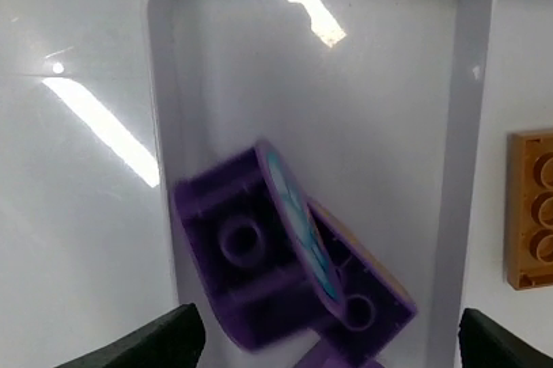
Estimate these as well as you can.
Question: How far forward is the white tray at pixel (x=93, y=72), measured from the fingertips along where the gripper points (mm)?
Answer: 82 mm

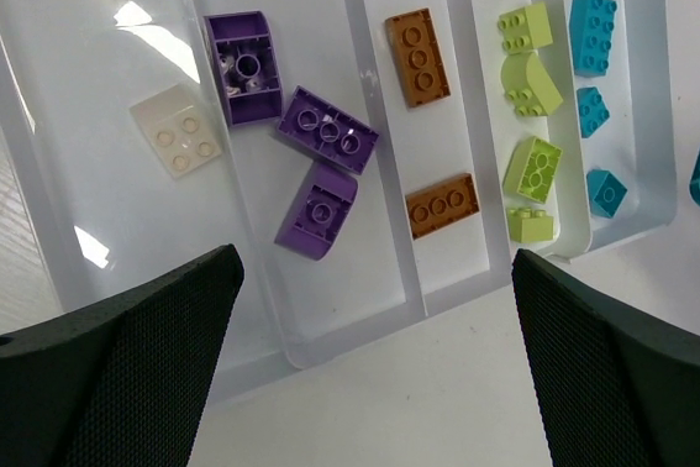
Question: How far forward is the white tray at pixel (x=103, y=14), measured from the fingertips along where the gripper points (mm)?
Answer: 170 mm

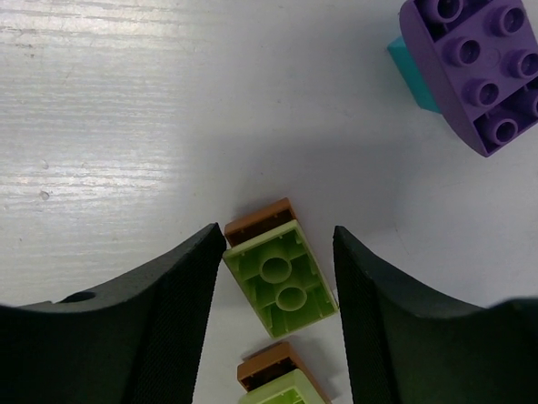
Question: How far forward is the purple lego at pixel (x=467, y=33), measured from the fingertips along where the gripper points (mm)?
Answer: 28 mm

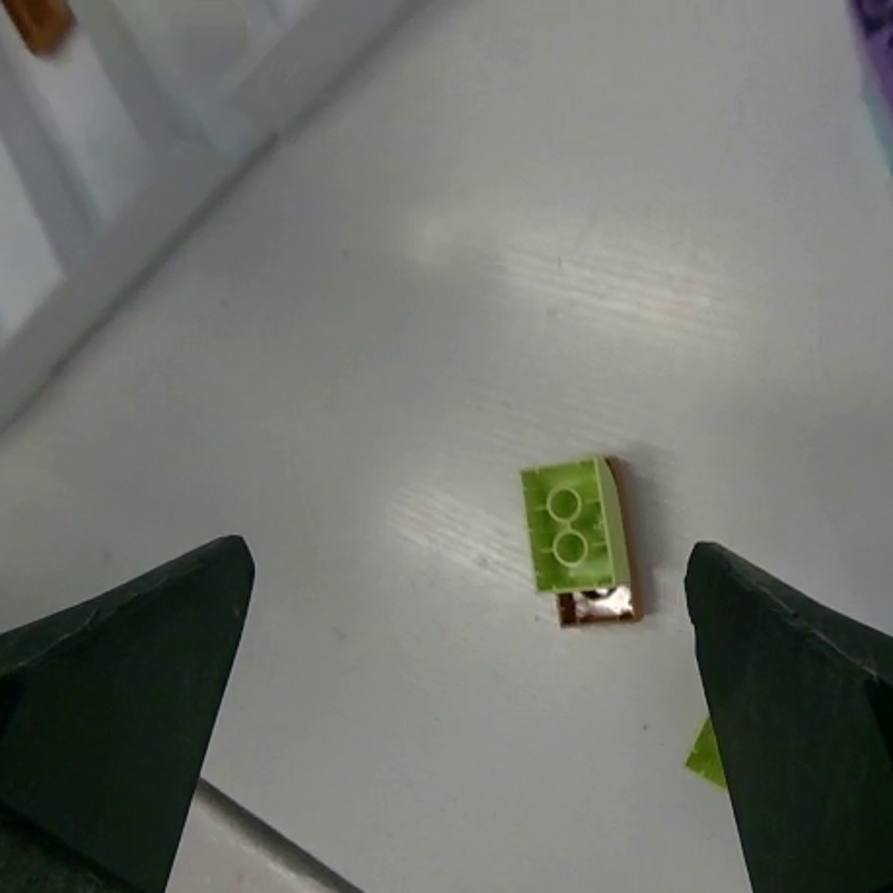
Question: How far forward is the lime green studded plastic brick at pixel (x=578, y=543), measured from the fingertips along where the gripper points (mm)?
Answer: 77 mm

